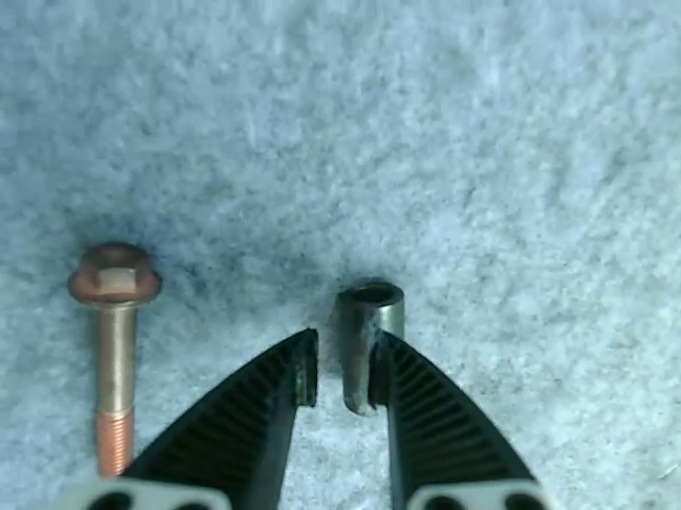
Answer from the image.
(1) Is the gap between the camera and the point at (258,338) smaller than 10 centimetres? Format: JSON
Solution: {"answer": false}
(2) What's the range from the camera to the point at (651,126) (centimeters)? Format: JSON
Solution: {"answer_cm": 12.8}
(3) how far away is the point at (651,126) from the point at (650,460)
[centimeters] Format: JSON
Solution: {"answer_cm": 12.3}
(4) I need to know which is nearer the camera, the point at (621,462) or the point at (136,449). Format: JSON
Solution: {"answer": "point at (136,449)"}
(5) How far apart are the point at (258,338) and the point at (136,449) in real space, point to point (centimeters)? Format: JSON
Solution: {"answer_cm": 5.2}
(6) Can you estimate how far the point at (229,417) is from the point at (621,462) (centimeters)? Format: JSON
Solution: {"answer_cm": 15.2}
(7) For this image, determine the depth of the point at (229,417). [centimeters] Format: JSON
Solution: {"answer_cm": 9.2}
